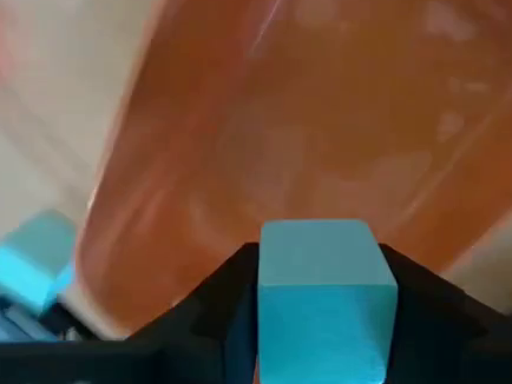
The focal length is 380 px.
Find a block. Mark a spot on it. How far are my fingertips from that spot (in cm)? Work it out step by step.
Where the fingertips would meet: pixel (319, 256), depth ≈ 10.9 cm
Block: pixel (30, 271), depth ≈ 18.1 cm
Forward = object depth − fingertip depth = 18.1 − 10.9 = 7.2 cm
Right of the fingertips ≈ -13.1 cm
Down from the fingertips ≈ 2.0 cm
Total distance = √(forward² + right² + down²) = √(7.2² + (-13.1)² + 2.0²) = 15.1 cm
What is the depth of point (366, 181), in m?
0.157
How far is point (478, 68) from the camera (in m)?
0.130
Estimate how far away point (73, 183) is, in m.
0.192
